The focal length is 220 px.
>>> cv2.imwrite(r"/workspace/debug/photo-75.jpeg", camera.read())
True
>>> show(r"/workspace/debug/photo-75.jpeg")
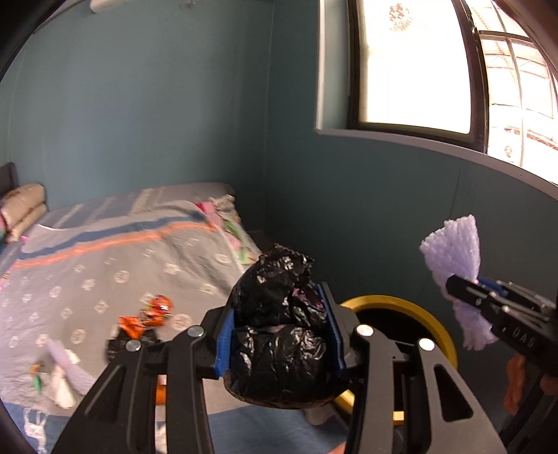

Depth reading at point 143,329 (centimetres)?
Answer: 33.3 centimeters
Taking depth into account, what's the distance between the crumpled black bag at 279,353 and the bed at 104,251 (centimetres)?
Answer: 78.3 centimeters
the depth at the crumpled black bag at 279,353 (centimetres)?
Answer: 7.8 centimeters
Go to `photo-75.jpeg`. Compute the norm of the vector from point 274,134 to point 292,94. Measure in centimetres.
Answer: 38.0 centimeters
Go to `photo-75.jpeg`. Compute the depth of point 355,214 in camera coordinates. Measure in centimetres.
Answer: 70.4 centimeters
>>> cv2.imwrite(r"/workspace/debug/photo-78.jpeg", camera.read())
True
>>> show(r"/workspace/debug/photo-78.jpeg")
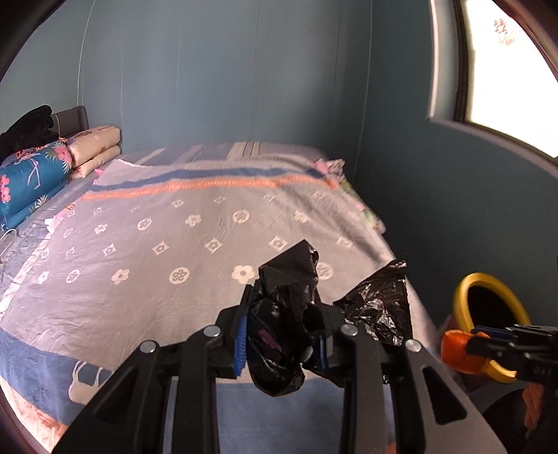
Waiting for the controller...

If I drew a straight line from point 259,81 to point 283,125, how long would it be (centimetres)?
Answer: 40.1 centimeters
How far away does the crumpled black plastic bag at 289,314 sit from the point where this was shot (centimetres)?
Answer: 9.5 centimeters
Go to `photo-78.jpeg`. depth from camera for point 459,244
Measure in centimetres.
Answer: 57.4 centimeters
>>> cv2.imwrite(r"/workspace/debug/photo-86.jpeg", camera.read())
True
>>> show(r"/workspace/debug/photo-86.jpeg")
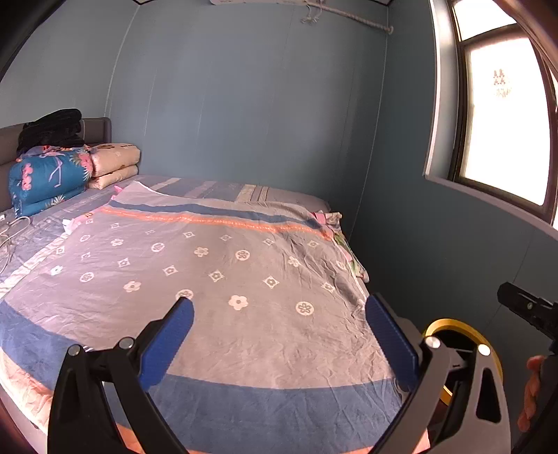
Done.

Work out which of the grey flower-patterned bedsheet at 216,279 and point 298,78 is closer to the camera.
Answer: the grey flower-patterned bedsheet at 216,279
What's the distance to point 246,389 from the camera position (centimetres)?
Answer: 28.2 centimeters
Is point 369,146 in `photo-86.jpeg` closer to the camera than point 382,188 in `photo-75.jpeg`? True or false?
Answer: false
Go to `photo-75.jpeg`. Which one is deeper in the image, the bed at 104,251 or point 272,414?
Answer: the bed at 104,251
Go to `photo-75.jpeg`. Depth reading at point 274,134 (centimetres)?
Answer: 137.0 centimeters
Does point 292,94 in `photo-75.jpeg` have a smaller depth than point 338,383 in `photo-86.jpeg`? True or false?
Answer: false
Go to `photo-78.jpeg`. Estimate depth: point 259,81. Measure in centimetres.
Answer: 125.8 centimeters
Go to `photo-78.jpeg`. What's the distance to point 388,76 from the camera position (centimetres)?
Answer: 93.6 centimeters
